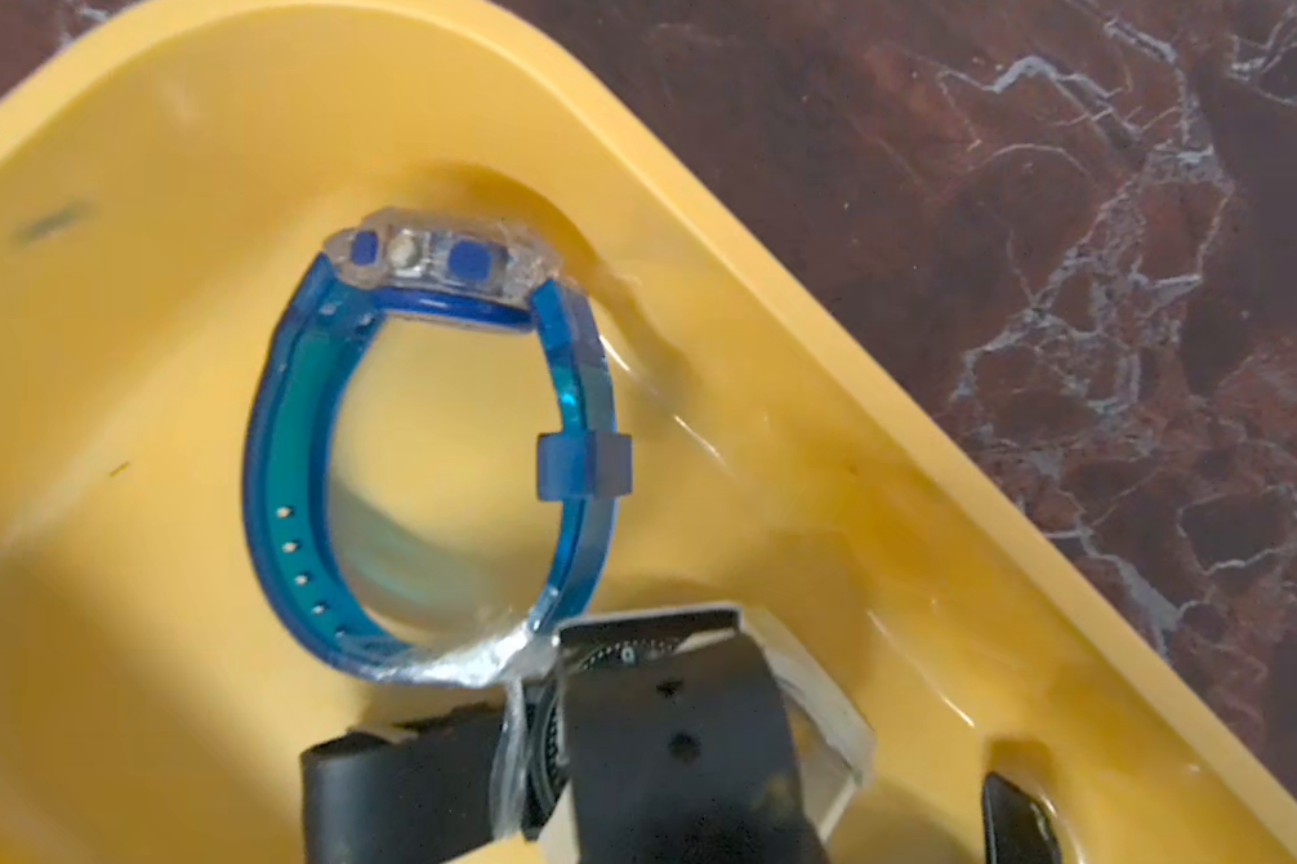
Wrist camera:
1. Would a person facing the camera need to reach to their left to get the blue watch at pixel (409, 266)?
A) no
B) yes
A
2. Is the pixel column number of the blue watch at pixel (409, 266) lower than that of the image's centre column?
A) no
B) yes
B
